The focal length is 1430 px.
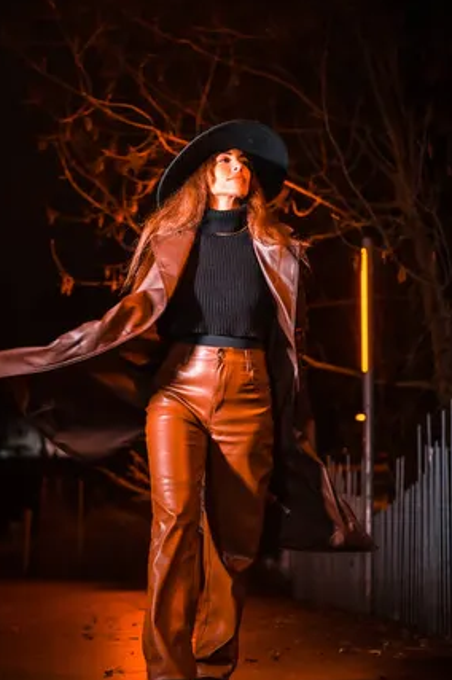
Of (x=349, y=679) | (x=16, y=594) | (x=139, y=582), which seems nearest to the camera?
(x=349, y=679)

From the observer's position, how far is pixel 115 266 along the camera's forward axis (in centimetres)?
1273

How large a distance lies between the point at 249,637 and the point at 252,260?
119 inches

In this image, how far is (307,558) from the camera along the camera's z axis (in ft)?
35.1

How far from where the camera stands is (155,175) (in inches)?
527

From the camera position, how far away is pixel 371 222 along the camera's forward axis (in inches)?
515

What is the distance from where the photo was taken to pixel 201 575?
567 cm

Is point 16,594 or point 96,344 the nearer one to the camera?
point 96,344

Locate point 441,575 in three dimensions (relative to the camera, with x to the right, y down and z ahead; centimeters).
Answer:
(122, 134, 813)

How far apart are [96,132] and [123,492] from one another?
1913 cm

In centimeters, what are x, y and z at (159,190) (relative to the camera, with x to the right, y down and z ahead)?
(-27, -61, 591)

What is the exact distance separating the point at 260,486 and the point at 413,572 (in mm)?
3219

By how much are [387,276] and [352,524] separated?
9650 mm

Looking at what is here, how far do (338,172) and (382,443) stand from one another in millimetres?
3454

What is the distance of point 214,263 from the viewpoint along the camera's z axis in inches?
221

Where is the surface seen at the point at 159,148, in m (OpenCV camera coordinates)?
(-0.60, -1.75, 13.14)

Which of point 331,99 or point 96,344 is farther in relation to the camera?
point 331,99

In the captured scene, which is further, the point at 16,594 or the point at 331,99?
the point at 331,99

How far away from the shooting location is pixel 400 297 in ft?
49.5

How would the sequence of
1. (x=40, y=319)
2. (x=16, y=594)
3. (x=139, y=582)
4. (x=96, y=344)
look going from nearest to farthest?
1. (x=96, y=344)
2. (x=16, y=594)
3. (x=139, y=582)
4. (x=40, y=319)

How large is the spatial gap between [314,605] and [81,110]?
5136 millimetres

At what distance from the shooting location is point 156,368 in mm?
5714

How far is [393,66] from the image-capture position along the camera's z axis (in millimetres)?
13318
